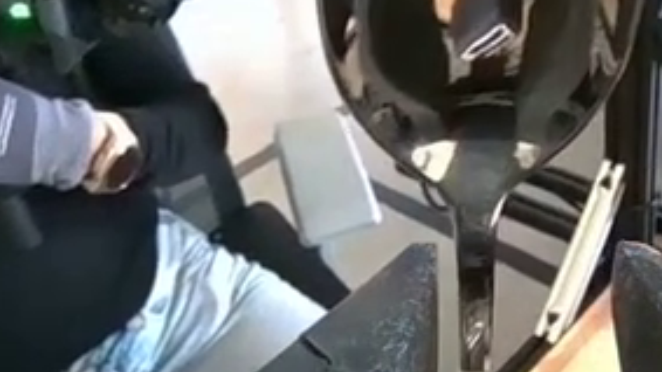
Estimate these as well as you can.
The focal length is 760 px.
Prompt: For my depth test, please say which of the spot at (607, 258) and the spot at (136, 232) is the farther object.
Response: spot at (136, 232)

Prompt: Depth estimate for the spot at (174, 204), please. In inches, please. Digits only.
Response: 31.4

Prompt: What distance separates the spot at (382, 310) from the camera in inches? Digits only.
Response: 3.3

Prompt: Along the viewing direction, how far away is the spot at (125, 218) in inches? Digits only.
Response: 29.9

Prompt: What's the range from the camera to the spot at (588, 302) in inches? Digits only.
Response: 23.5

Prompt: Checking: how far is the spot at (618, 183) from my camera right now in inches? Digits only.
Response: 23.1

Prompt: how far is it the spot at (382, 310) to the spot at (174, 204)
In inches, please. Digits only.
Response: 28.8

